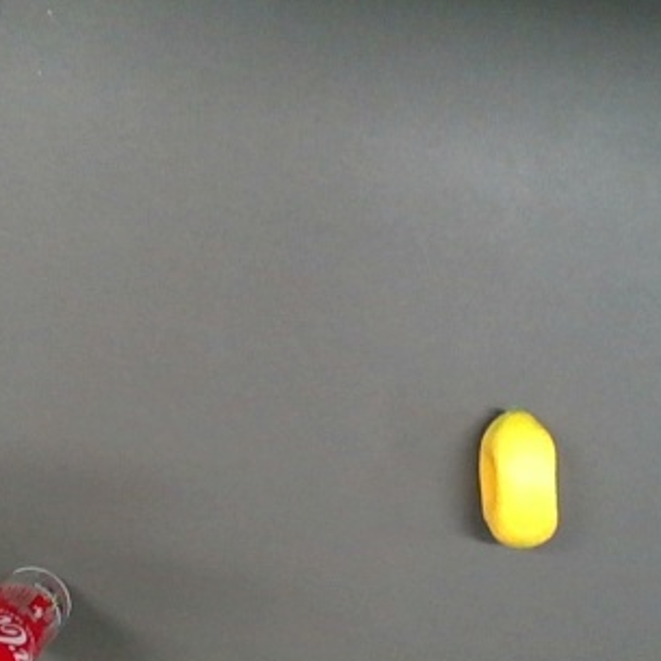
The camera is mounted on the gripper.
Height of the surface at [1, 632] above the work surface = 10 cm
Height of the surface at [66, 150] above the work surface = 0 cm
